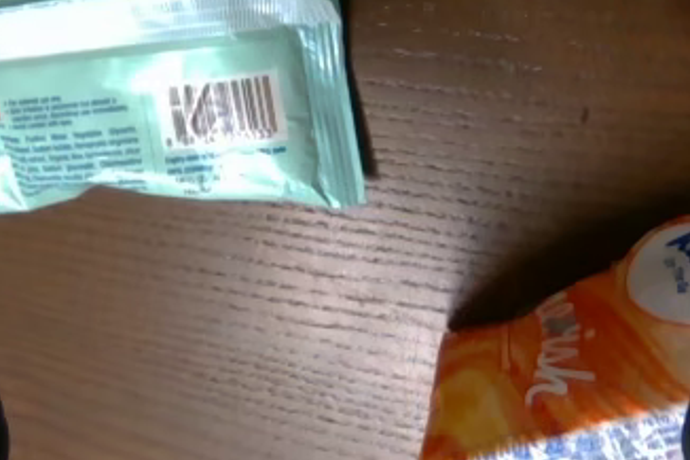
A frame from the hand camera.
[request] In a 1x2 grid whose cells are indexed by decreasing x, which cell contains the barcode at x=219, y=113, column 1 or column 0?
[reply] column 1
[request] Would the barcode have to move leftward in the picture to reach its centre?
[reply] no
